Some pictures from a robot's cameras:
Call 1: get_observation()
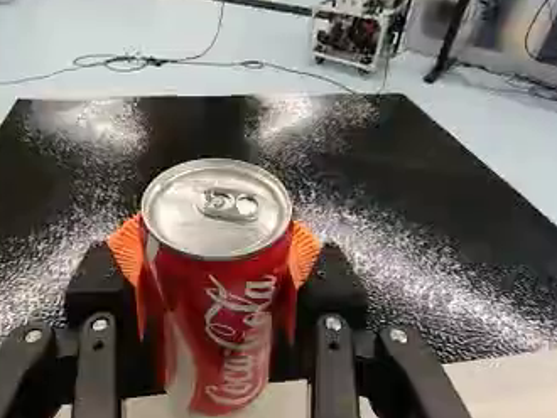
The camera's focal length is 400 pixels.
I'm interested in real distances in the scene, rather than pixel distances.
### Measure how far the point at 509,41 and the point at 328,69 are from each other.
~139.6 cm

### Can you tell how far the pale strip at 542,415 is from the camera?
About 23.1 cm from the camera.

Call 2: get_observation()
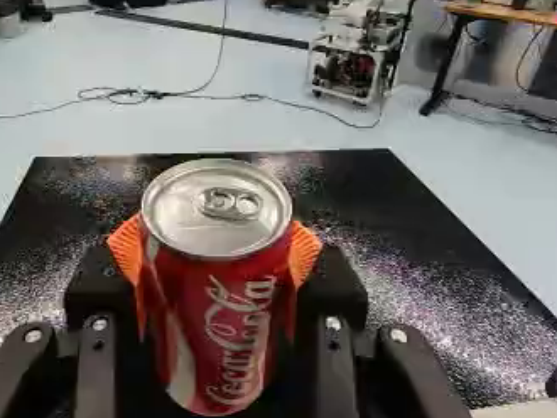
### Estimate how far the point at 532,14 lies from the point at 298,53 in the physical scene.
About 195.7 cm apart.

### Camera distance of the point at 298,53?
Approximately 396.4 cm.

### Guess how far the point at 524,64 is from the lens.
The point at 524,64 sits about 311.9 cm away.

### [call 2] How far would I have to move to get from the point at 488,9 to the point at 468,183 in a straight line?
Estimated: 126.4 cm.

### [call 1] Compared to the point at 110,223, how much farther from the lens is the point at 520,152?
Roughly 191.9 cm.

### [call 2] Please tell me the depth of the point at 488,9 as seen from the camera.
Depth: 263.2 cm.

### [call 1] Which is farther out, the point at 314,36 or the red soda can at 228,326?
The point at 314,36 sits farther back.

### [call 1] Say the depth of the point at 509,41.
Estimated at 310.4 cm.

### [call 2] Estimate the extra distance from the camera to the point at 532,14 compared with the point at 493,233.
My estimate is 72.9 cm.

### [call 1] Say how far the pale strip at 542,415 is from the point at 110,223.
They're about 27.5 cm apart.

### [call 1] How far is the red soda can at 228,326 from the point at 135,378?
Straight line: 9.8 cm.

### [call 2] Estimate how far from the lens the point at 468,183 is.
Its depth is about 221.8 cm.

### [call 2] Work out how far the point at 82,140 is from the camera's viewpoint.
Estimated at 203.0 cm.

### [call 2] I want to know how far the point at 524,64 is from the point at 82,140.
It's about 312.5 cm.

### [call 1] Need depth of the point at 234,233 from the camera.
Depth: 14.3 cm.

